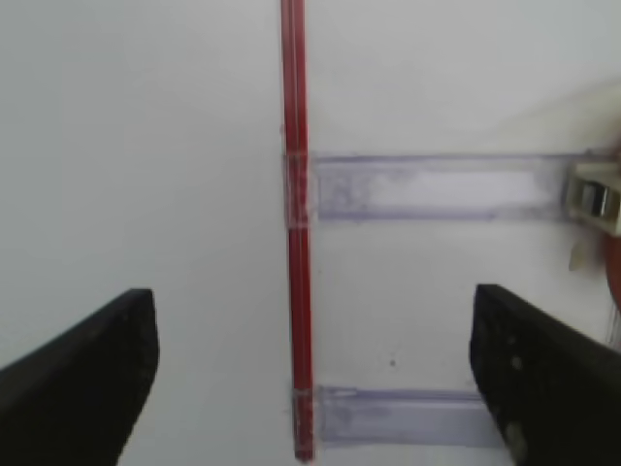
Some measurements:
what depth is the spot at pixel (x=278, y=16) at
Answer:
0.216 m
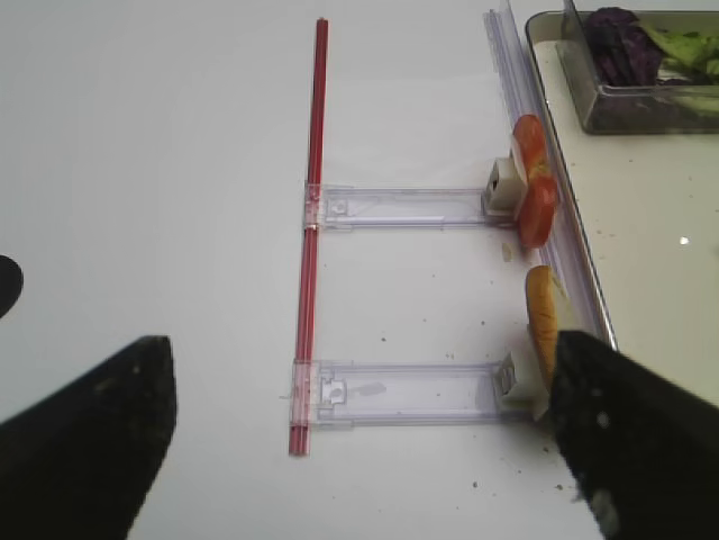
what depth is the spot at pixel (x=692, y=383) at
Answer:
0.335 m
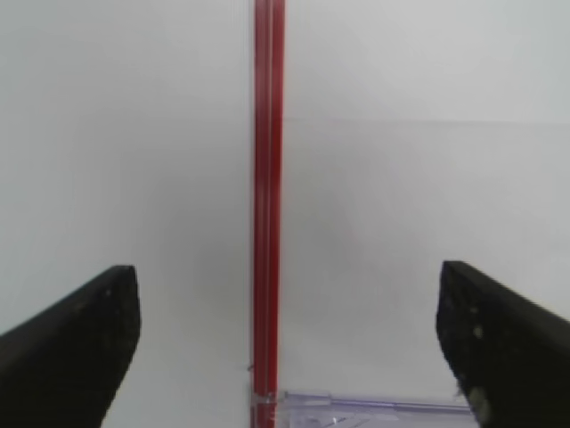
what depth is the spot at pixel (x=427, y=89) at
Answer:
0.159 m
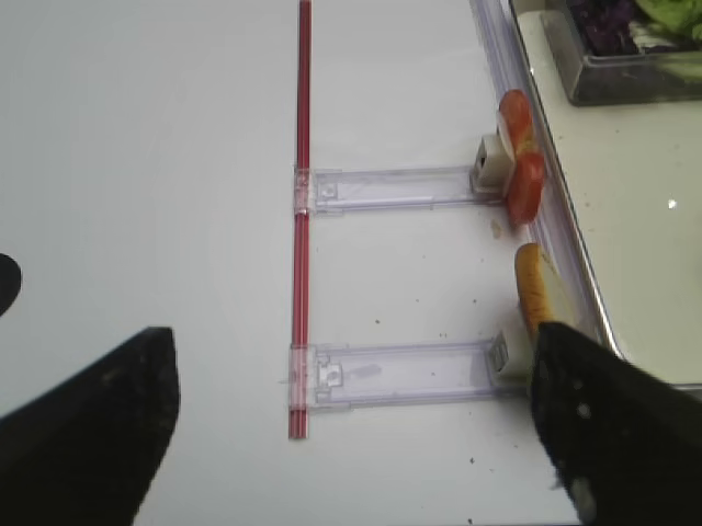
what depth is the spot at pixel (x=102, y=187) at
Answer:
0.412 m
